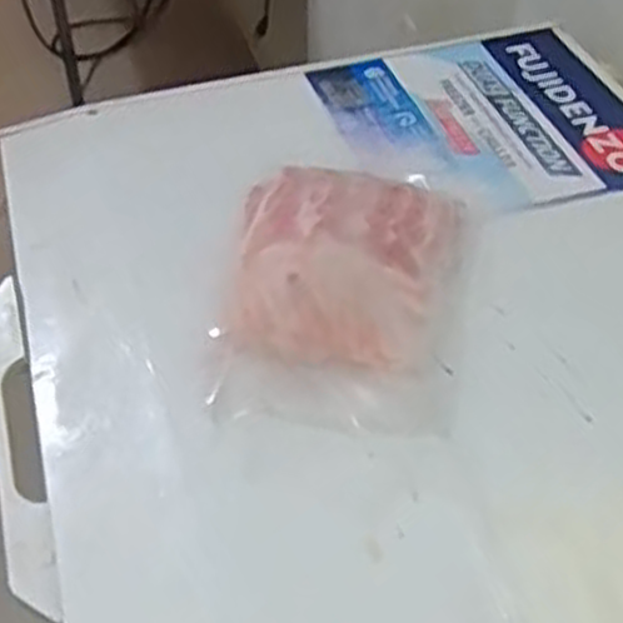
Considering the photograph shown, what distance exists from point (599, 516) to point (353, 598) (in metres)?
0.174

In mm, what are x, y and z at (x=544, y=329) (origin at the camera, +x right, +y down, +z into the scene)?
(188, 15, 767)

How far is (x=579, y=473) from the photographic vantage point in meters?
0.664

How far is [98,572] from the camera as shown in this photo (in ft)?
2.140

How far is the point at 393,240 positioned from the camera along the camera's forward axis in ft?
2.570

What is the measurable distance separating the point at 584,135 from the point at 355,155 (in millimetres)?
232

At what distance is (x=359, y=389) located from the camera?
0.720 metres

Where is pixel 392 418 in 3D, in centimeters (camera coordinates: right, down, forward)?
(6.0, 7.9, 70.5)

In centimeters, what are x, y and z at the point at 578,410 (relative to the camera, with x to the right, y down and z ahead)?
(19.9, 7.4, 70.9)

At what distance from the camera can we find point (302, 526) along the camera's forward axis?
657 mm

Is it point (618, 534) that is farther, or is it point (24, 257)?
point (24, 257)

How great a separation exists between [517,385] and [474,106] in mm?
374

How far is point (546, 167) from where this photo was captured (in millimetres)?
912

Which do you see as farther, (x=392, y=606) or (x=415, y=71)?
(x=415, y=71)

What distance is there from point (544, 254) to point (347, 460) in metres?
0.272

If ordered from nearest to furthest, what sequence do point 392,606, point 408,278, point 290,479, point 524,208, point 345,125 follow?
point 392,606, point 290,479, point 408,278, point 524,208, point 345,125

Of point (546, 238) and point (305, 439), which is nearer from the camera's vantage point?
point (305, 439)

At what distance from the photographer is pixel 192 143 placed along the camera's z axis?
943 mm

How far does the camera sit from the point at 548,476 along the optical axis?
2.175ft

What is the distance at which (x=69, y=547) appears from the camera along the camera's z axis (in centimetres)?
67.1

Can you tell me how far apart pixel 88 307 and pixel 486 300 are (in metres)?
0.337

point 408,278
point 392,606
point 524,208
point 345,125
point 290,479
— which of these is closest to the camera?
point 392,606

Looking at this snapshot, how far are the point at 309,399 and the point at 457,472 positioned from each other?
0.404 ft
